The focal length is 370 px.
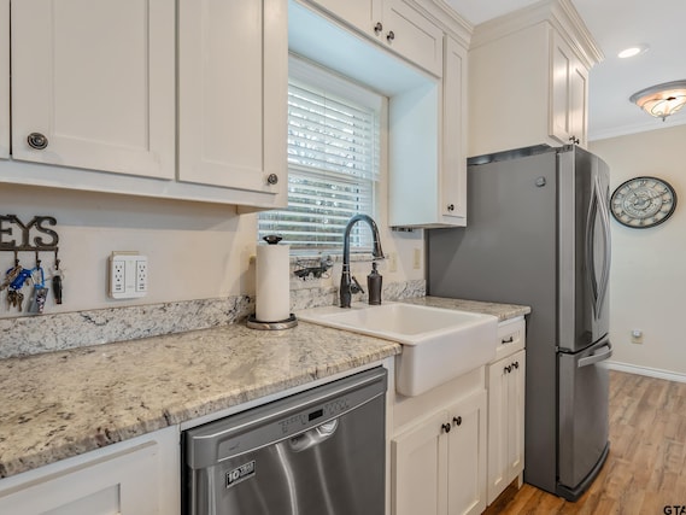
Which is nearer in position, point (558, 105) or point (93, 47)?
point (93, 47)

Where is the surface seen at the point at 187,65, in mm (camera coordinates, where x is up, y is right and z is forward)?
(521, -424, 988)

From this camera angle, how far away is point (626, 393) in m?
3.28

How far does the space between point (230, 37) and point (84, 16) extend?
1.24 feet

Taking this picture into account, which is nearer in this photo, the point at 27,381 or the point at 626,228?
the point at 27,381

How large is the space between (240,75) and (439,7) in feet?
4.33

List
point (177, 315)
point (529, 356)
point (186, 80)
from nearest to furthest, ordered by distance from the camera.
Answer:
point (186, 80)
point (177, 315)
point (529, 356)

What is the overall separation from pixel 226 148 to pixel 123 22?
0.38 metres

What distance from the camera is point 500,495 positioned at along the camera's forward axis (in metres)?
1.89

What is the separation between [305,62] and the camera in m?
1.73

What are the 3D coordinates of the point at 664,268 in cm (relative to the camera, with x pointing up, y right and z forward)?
(-10, 300, 359)

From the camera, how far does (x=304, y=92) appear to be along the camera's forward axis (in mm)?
1787

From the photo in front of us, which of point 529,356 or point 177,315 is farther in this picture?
point 529,356

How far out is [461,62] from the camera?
6.92ft

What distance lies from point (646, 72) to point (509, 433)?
271 cm

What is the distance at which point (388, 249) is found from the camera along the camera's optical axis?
84.7 inches

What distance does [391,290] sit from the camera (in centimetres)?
213

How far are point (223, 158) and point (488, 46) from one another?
1874 mm

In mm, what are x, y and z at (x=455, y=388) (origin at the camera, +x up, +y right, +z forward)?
(-507, 430, 1446)

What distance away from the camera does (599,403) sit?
214cm

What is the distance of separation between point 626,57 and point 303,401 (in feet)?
9.99

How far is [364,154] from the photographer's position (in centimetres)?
211

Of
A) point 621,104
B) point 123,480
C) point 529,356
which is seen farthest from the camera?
point 621,104
